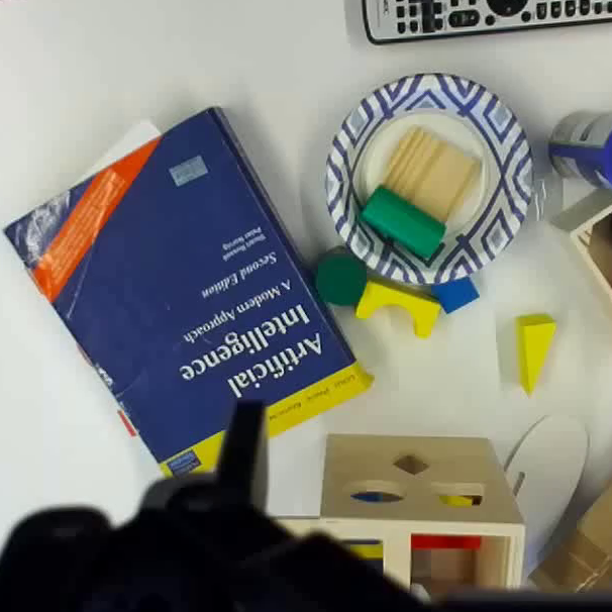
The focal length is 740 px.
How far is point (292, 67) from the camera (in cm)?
54.7
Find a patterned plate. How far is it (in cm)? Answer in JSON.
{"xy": [516, 171], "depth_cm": 54.3}
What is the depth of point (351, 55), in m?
0.54
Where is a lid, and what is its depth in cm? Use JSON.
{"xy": [397, 553], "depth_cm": 51.8}
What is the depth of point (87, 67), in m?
0.55
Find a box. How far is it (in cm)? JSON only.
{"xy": [424, 479], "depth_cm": 56.3}
